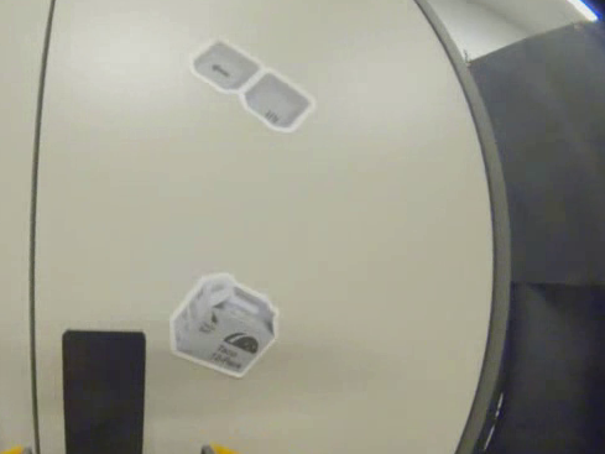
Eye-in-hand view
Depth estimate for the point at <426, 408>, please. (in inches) 8.2 in
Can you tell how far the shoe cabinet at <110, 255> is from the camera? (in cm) 14.9 cm
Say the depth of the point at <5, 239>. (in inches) 5.1 in
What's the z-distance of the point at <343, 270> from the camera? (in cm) 19.3 cm
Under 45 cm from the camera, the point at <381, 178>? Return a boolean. true
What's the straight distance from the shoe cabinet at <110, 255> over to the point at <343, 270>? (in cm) 10.9 cm
